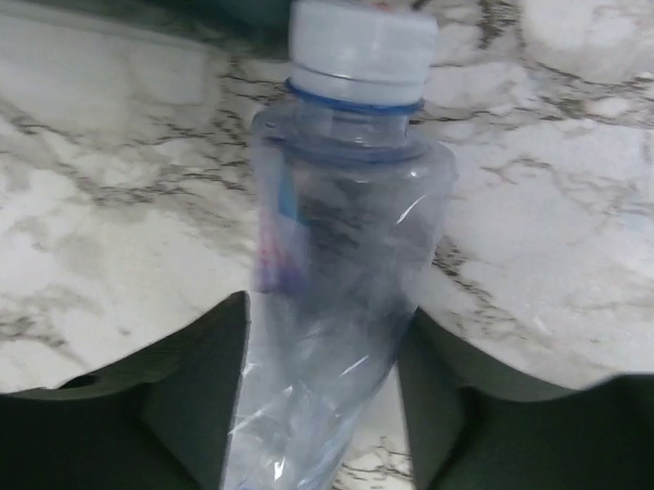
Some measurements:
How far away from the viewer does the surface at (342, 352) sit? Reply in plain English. Measured from the camera, the surface at (342, 352) is 13.6cm away.
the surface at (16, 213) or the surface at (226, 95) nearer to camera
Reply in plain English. Of the surface at (16, 213) and the surface at (226, 95), the camera is closer to the surface at (226, 95).
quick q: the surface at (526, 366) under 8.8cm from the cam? Nope.
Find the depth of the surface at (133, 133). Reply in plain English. From the viewpoint of this photo, the surface at (133, 133) is 16.4cm away.
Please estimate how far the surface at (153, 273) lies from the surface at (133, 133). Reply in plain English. Going straight from the surface at (153, 273) to the surface at (133, 133) covers 5.7cm.
